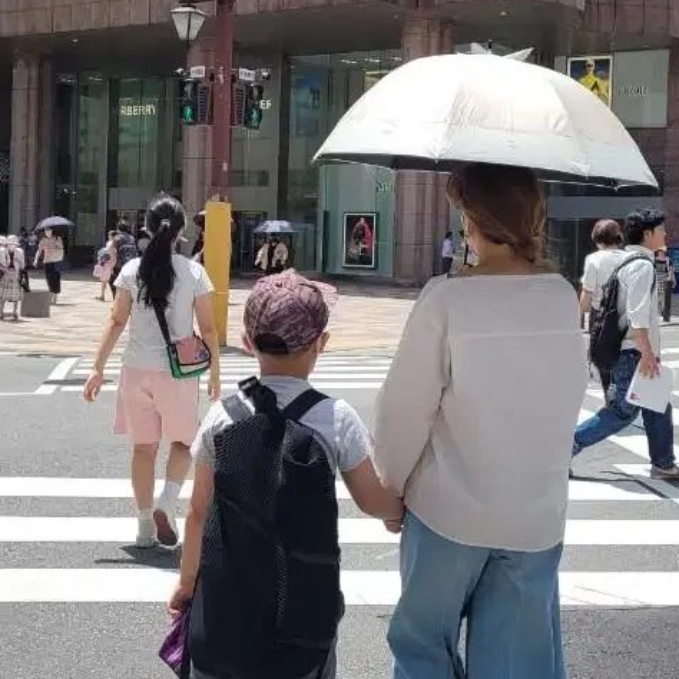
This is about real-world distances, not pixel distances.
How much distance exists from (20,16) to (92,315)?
836 inches

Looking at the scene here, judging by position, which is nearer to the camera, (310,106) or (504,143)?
(504,143)

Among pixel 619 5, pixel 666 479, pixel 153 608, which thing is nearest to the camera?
pixel 153 608

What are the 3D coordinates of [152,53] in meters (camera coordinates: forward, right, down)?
(46.02, -6.99, -10.67)

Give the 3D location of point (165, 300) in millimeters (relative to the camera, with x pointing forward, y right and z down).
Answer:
(6424, -892, -205)

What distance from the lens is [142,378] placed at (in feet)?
21.5

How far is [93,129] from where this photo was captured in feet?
174

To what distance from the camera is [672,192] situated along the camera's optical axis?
38.2 meters

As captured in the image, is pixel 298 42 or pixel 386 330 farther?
pixel 298 42

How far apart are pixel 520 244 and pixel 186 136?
37.2 meters

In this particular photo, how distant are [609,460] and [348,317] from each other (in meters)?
16.6

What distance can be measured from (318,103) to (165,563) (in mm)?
39320

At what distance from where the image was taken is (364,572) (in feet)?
21.2

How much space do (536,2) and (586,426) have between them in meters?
26.9

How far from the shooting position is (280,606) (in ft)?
9.73

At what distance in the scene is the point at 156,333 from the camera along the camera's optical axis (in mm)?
6514

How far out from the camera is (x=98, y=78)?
52029 millimetres

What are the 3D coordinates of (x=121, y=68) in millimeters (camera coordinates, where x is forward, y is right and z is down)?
(49768, -8805, -10940)

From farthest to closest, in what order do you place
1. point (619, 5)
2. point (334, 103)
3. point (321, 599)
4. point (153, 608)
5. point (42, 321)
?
point (334, 103) → point (619, 5) → point (42, 321) → point (153, 608) → point (321, 599)

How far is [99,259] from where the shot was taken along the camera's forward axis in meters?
27.5

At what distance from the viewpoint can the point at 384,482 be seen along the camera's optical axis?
10.7 feet

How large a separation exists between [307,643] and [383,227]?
38119 mm

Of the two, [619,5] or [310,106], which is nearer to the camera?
[619,5]
